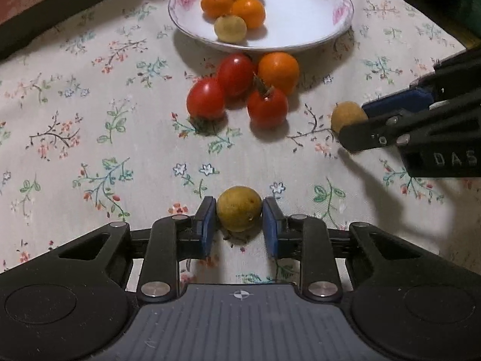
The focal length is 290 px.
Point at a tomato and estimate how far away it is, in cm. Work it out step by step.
Location: (207, 97)
Edge pixels: (205, 78), (205, 119)
Size in the image = 119 - 78 = 41 px
Real size ~ 2.9 cm
Depth = focal length * real size / size in the image = 290 * 2.9 / 41 = 20.5 cm
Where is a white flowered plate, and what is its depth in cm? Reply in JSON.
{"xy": [306, 11], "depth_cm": 27.9}
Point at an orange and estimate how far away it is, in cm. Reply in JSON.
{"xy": [249, 8], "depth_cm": 24.3}
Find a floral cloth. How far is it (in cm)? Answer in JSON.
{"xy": [80, 136], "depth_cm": 20.1}
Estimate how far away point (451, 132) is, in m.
0.09
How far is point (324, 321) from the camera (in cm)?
5.0
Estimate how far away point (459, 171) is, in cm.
9.0
